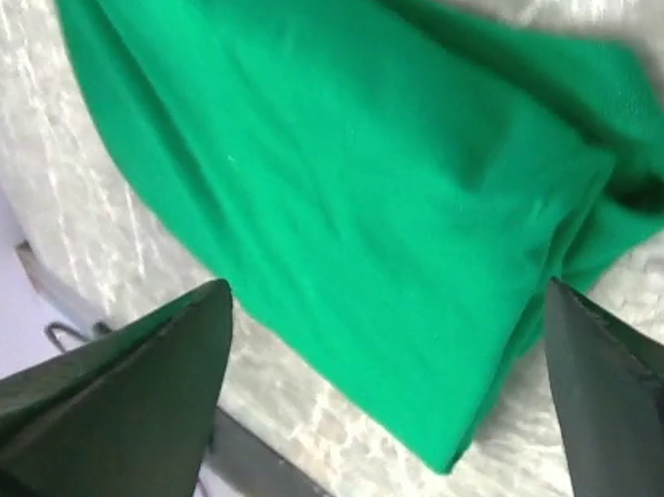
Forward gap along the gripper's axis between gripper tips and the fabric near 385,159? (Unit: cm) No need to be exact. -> 5
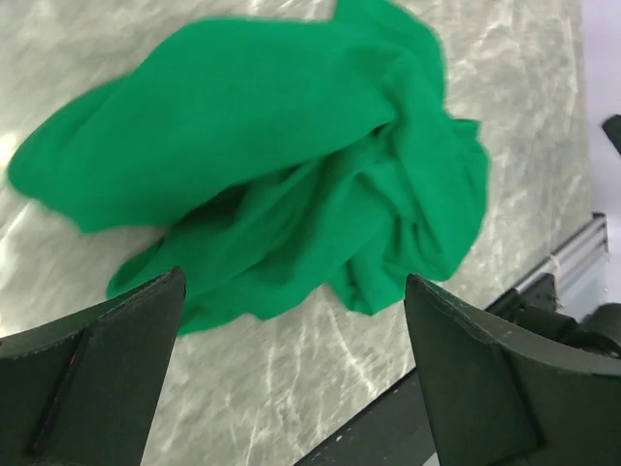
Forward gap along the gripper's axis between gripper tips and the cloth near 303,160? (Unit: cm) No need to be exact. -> 9
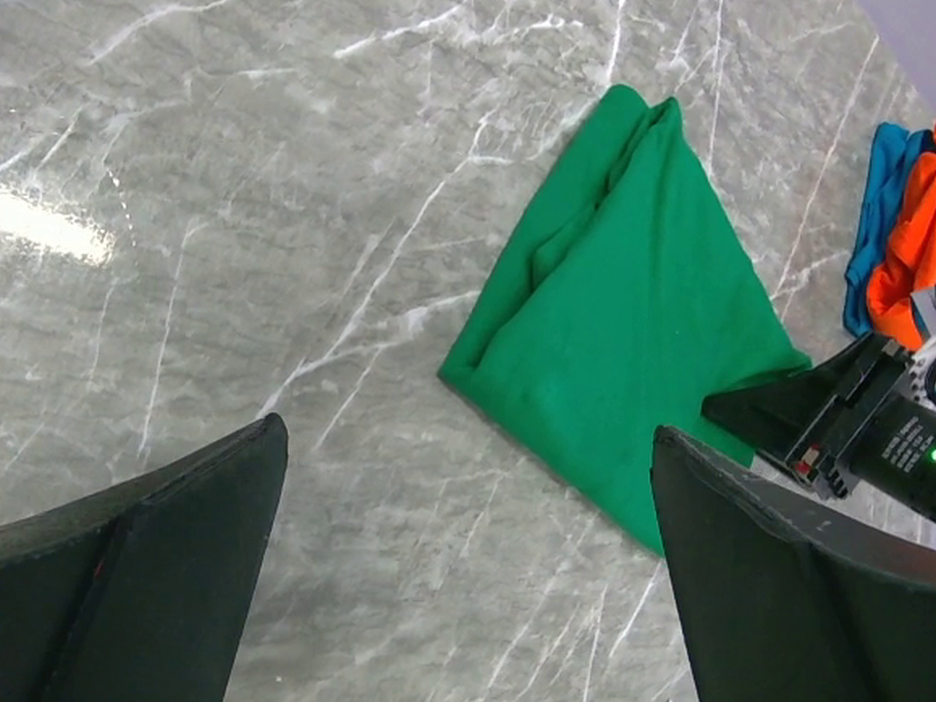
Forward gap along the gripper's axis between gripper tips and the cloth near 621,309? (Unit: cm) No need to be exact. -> 19
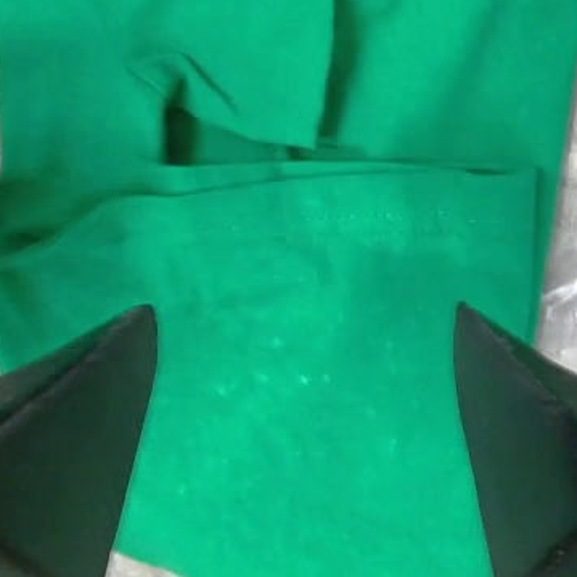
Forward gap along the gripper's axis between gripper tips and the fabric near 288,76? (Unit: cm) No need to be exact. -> 9
